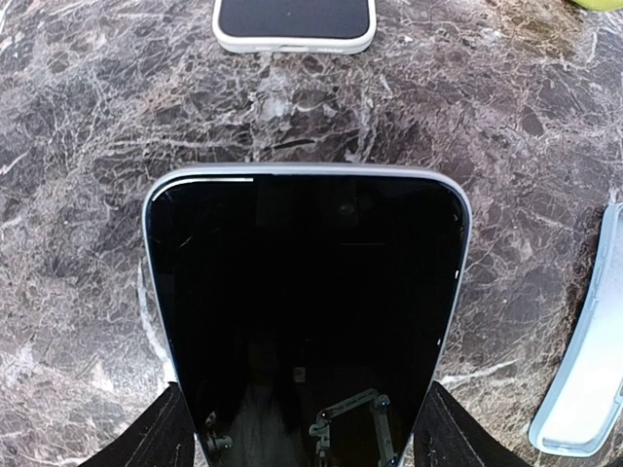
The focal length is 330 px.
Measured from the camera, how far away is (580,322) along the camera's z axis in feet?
0.436

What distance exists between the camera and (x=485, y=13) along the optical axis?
14.4cm

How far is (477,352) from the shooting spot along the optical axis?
13.6cm

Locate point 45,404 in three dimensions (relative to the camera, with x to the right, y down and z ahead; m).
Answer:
(-0.142, 0.093, 0.129)

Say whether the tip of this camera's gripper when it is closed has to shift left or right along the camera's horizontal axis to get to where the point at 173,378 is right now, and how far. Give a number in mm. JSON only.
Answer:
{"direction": "left", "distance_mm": 58}

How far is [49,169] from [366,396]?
6.95 inches

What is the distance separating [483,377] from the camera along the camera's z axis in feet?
0.445

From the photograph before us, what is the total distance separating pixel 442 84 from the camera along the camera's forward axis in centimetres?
14.1

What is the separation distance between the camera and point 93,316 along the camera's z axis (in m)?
0.133

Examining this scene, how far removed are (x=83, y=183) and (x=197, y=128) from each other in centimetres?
6.2

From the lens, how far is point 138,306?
133 millimetres

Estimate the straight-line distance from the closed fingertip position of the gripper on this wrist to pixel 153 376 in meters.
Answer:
0.079

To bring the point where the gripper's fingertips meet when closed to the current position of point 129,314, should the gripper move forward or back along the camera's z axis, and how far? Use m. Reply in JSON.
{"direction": "forward", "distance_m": 0.040}

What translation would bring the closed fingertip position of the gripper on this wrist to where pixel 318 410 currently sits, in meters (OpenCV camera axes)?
(0.005, 0.006, 0.006)

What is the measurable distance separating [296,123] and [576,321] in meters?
0.183

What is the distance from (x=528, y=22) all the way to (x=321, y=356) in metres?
0.221

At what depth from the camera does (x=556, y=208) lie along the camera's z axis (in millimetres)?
140

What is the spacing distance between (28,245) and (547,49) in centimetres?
31.7

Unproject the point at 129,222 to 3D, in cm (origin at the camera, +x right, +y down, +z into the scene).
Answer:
(-7.6, -0.5, 13.5)

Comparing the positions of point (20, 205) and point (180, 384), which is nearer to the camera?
point (180, 384)

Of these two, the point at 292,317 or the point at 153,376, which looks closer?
the point at 292,317

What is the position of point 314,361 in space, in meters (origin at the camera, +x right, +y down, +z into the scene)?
(0.004, 0.038, 0.096)

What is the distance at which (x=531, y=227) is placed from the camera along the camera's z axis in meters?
0.139

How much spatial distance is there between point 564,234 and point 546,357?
0.066 meters

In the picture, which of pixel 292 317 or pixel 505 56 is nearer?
pixel 292 317
